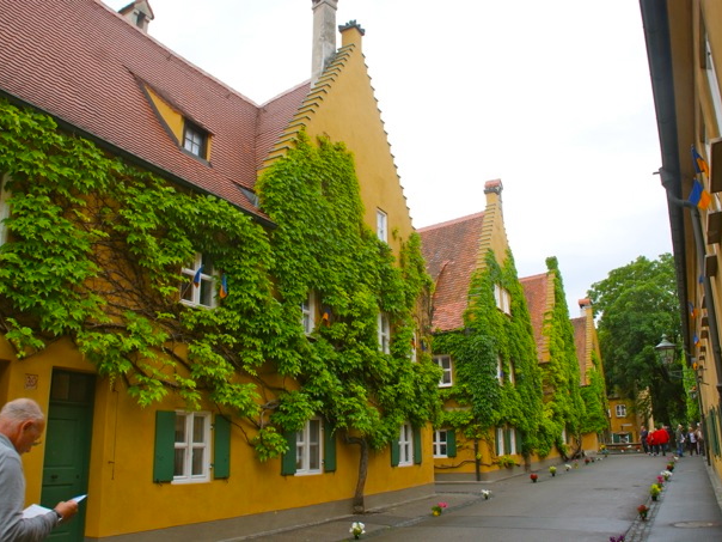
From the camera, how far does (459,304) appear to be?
27315mm

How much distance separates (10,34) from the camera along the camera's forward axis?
1190cm

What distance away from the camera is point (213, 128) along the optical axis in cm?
1655

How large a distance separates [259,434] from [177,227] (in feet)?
14.7

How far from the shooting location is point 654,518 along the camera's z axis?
14293 millimetres

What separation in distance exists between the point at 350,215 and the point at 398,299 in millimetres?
3099

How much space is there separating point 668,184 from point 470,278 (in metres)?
17.7

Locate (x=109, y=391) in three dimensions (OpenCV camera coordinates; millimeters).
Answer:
(-3992, 1915, 10112)

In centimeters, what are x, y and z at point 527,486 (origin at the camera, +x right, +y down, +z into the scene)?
(597, 770, 2299)

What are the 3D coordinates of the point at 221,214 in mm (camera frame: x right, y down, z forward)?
(-2658, -1072, 12190)

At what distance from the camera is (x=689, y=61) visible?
769 centimetres

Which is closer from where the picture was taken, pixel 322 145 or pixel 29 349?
pixel 29 349

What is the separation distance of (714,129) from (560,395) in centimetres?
3029

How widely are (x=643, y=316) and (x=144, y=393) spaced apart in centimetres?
4897

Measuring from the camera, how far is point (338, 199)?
16.7 m

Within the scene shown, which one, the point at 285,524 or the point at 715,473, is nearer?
the point at 285,524

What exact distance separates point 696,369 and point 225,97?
22102mm

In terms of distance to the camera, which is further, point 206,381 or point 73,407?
point 206,381

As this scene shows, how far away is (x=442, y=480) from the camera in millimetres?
25742

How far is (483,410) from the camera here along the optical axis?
83.8 ft

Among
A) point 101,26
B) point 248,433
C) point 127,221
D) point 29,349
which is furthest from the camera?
point 101,26

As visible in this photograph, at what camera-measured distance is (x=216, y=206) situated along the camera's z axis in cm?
1210

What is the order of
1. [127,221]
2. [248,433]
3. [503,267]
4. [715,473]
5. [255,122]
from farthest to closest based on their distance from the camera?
[503,267] > [715,473] > [255,122] > [248,433] > [127,221]
